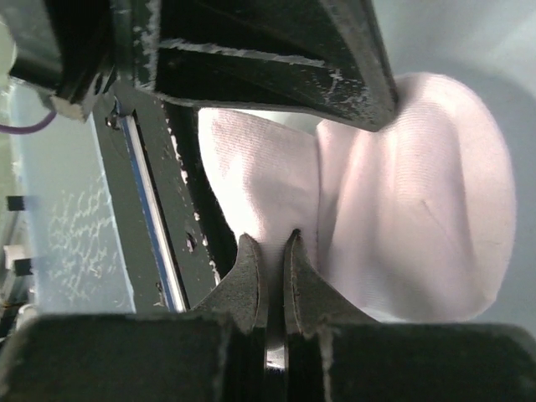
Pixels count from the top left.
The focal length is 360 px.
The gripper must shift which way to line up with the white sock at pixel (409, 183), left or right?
Right.
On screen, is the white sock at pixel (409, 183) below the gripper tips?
No.
